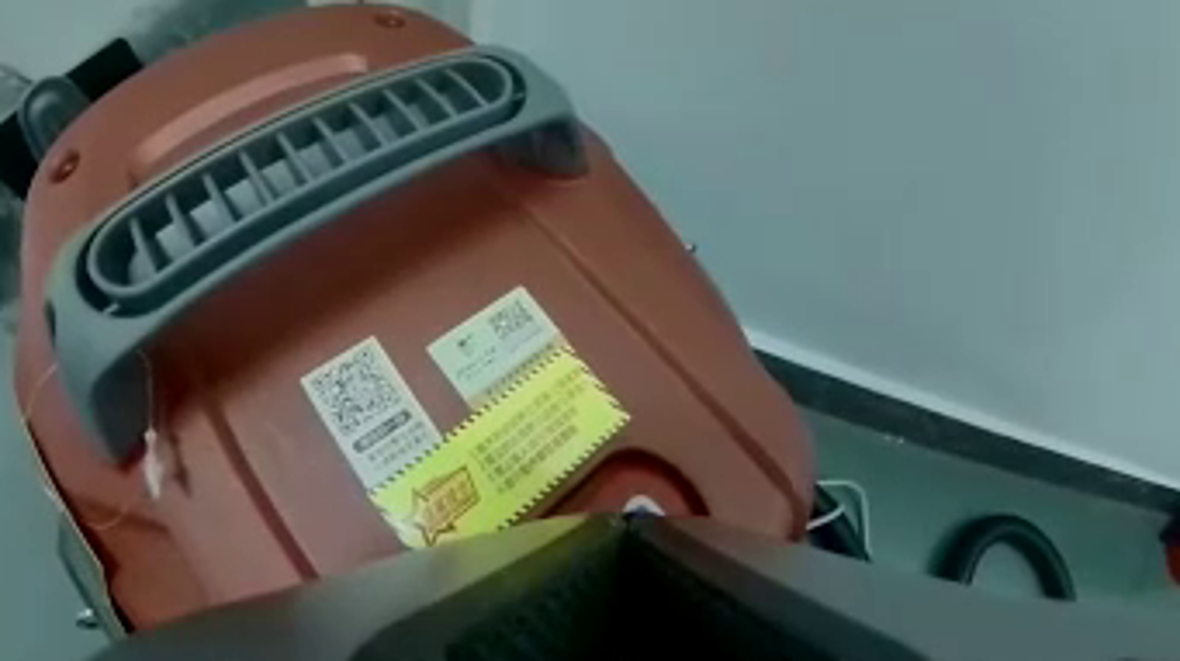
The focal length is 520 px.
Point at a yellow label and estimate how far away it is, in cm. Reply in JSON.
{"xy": [551, 413], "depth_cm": 12.9}
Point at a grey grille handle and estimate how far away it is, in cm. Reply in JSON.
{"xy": [292, 174], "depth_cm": 10.8}
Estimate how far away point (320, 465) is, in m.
0.108
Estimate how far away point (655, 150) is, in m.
0.393
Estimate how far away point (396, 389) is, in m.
0.121
